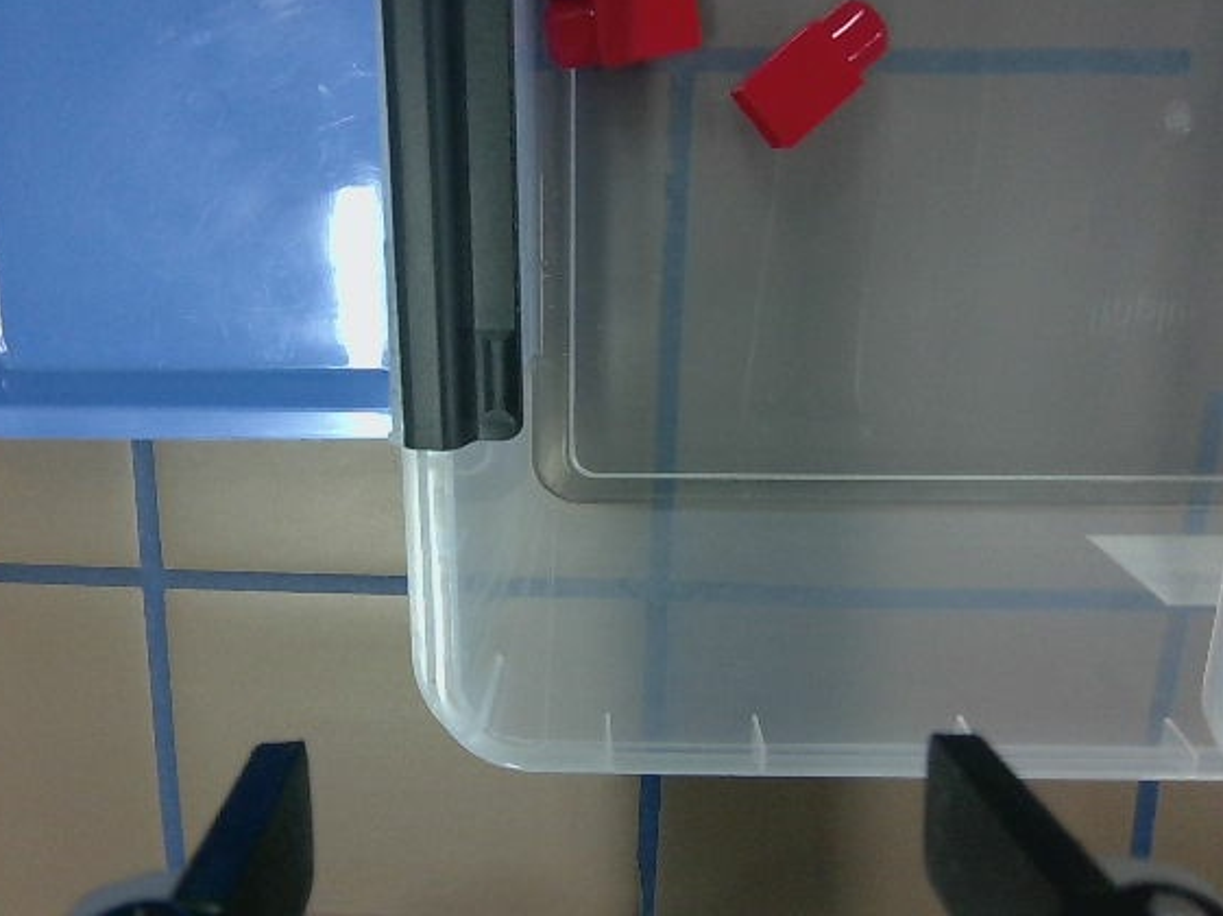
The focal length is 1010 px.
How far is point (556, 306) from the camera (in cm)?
43.9
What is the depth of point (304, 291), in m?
0.444
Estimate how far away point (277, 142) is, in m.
0.429
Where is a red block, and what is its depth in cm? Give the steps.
Position in the image: (816, 70)
Endpoints: (754, 126), (880, 15)
Span in the image = sqrt((880 - 754)^2 + (126 - 15)^2) = 168 px
True span ≈ 6.0 cm
Distance from the camera = focal length * true span / span in the image = 1010 * 6.0 / 168 = 36.1 cm
